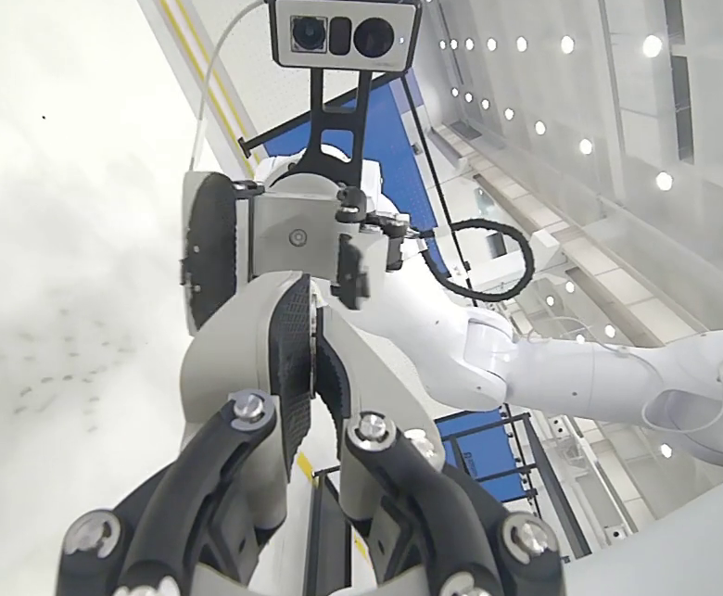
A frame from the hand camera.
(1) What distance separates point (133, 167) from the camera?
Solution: 394 millimetres
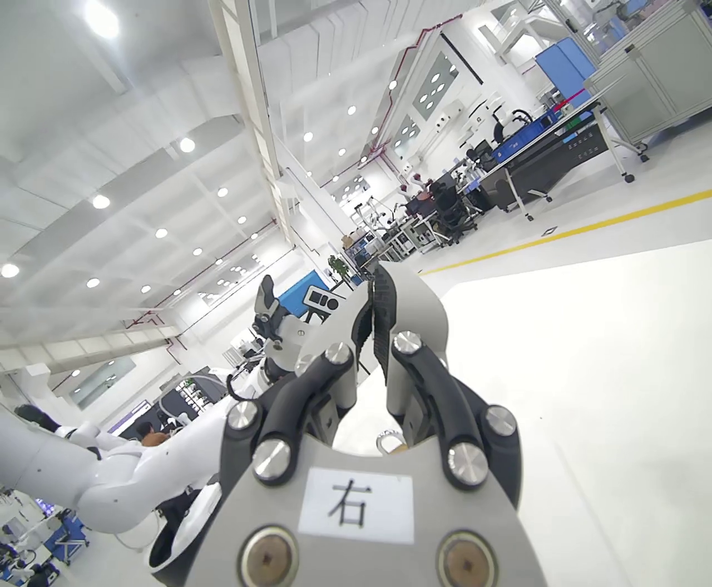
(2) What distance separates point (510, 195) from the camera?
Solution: 3846 millimetres
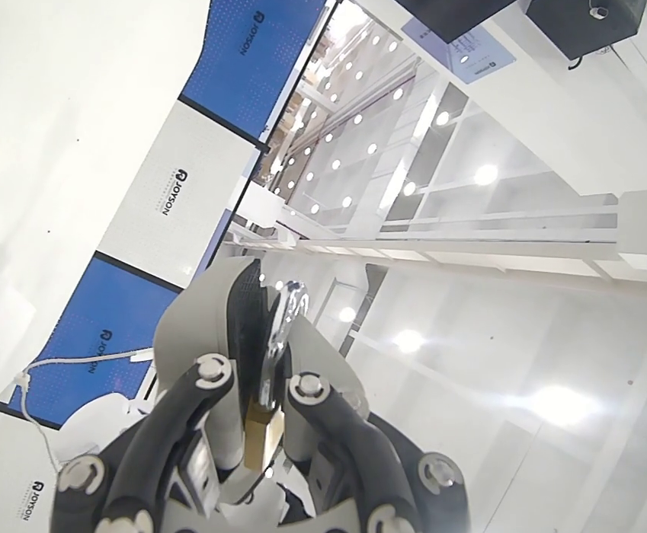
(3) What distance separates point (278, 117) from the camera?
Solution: 3178 millimetres
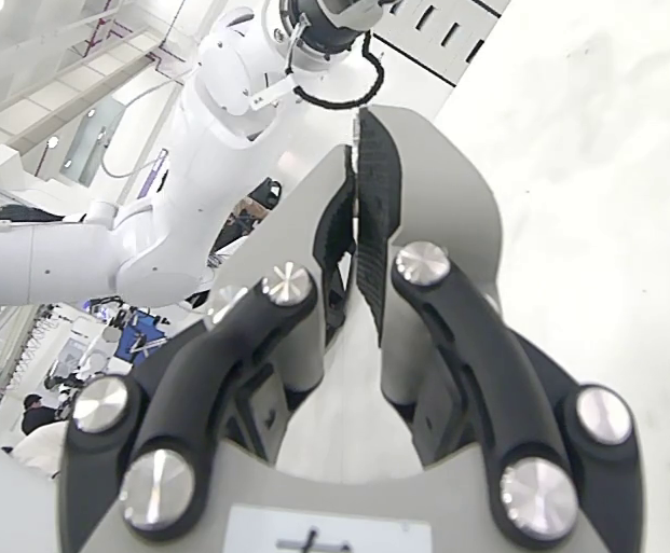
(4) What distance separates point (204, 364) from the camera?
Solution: 83 millimetres
